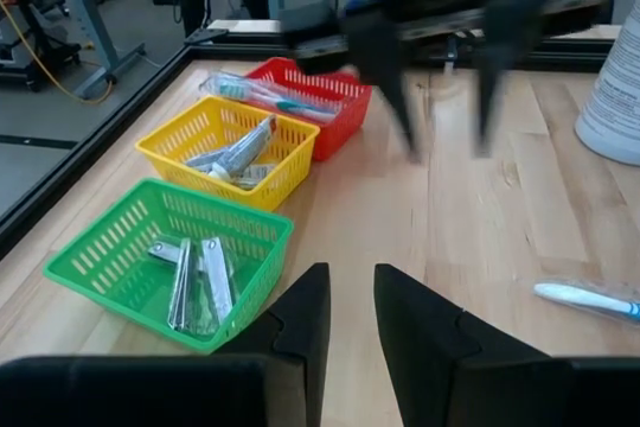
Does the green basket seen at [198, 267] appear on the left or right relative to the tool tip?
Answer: left
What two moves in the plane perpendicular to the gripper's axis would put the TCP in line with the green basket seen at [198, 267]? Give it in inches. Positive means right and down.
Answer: -4.3, 3.6
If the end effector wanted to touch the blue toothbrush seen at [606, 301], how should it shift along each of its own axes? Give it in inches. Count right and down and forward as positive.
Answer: 8.0, 3.9, 5.8
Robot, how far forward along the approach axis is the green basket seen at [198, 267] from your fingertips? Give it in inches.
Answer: 7.4
